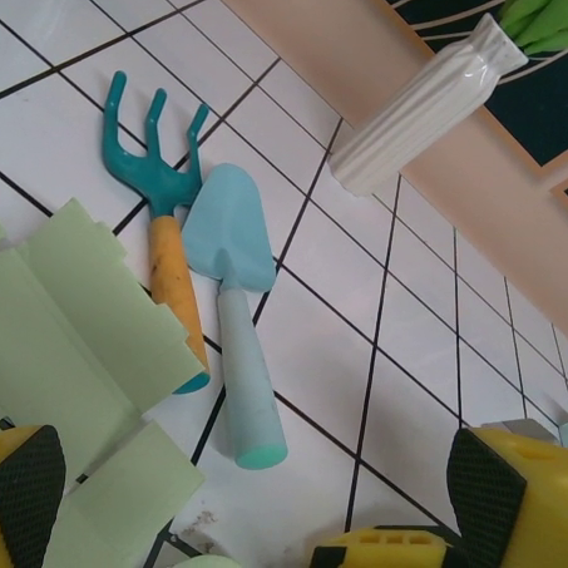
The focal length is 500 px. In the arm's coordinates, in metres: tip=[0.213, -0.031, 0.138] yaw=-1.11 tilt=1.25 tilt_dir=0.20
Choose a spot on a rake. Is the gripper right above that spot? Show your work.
Rake: pixel (156, 205)
Going straight down, the gripper lands at: (26, 557)
Gap right in the picture: about 0.020 m
Gap up in the picture: about 0.190 m
Picture right, in the arm's axes = (cos(yaw), sin(yaw)) = (cos(-1.11), sin(-1.11)) = (0.445, -0.896)
Picture up, in the arm's axes = (-sin(yaw), cos(yaw)) = (0.896, 0.445)
Move = gap right * picture right + gap up * picture up = 0.020 * (0.445, -0.896) + 0.190 * (0.896, 0.445) = (0.179, 0.067) m
New position = tip + move = (0.213, -0.031) + (0.179, 0.067) = (0.392, 0.036) m
Distance to move = sqrt(0.179^2 + 0.067^2) = 0.191 m
Lined up (within 0.02 m)? 0.191 >= 0.02, so no
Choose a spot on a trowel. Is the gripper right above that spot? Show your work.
Trowel: pixel (231, 295)
Going straight down, the gripper lands at: (26, 557)
Gap right in the picture: about 0.076 m
Gap up in the picture: about 0.146 m
Picture right, in the arm's axes = (cos(yaw), sin(yaw)) = (cos(-1.11), sin(-1.11)) = (0.445, -0.896)
Picture up, in the arm's axes = (-sin(yaw), cos(yaw)) = (0.896, 0.445)
Move = gap right * picture right + gap up * picture up = 0.076 * (0.445, -0.896) + 0.146 * (0.896, 0.445) = (0.165, -0.003) m
New position = tip + move = (0.213, -0.031) + (0.165, -0.003) = (0.378, -0.034) m
Distance to move = sqrt(0.165^2 + (-0.003)^2) = 0.165 m
Lined up (within 0.02 m)? 0.165 >= 0.02, so no
